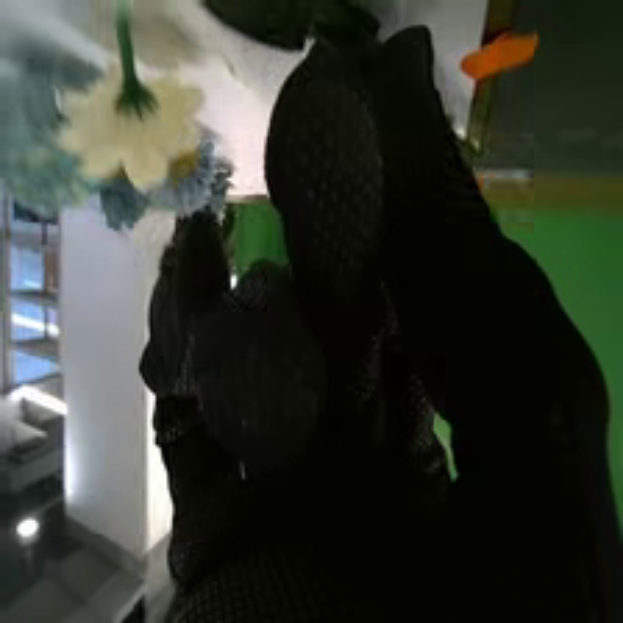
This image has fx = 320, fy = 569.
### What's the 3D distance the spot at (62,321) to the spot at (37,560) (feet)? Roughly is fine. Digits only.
4

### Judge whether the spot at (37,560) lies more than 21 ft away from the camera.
no

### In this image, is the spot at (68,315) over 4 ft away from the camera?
yes

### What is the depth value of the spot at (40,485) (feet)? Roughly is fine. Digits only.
11

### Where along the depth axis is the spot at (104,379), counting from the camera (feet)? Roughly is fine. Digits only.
8

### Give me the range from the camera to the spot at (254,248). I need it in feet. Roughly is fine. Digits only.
5

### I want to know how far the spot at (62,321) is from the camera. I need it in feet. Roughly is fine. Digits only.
9

